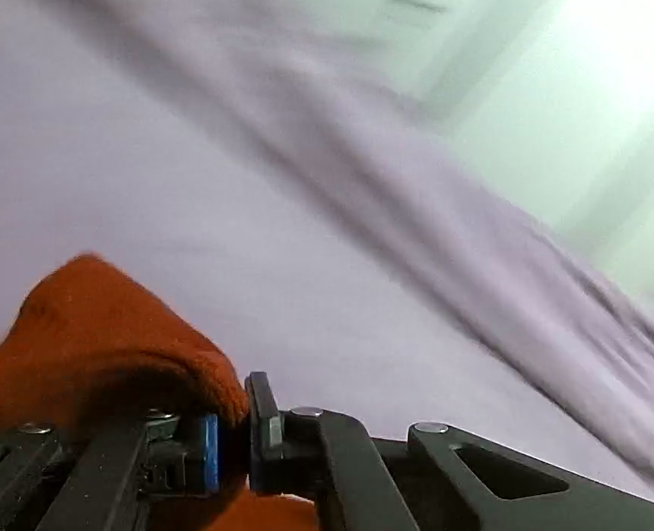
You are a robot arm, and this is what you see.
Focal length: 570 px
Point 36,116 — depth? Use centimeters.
45 cm
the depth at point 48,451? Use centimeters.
8 cm
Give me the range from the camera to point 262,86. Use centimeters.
80 cm
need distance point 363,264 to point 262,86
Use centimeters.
31 cm
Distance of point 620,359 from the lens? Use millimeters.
919 mm
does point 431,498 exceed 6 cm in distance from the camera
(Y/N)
Y
